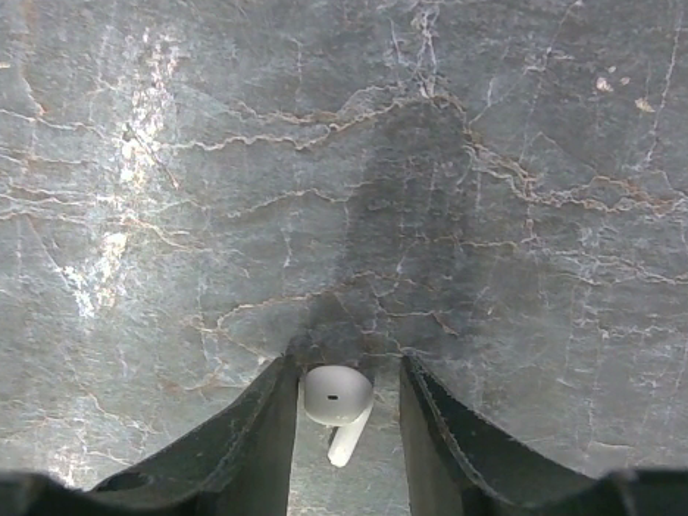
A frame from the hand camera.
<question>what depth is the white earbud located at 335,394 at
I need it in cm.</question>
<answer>around 14.6 centimetres</answer>
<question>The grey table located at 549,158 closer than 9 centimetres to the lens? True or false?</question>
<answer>false</answer>
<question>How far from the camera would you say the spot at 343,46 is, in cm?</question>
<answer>around 12.7 centimetres</answer>
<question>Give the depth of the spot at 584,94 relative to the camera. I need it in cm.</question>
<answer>around 12.9 centimetres</answer>
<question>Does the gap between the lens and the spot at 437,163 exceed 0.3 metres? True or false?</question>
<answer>false</answer>
